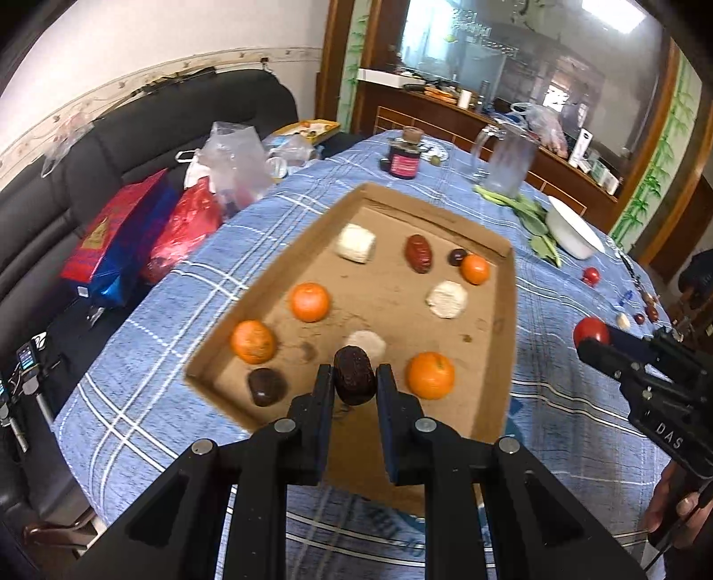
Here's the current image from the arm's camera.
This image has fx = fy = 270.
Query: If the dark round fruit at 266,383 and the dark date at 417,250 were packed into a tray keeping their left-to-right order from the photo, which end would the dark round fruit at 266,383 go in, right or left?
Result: left
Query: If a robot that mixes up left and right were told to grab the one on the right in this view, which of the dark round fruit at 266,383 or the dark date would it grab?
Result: the dark round fruit
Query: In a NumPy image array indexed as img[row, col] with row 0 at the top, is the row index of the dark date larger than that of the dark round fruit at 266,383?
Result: no
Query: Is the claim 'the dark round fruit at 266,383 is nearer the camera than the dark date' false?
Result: no
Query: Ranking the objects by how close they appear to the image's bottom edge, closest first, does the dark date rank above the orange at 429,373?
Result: no
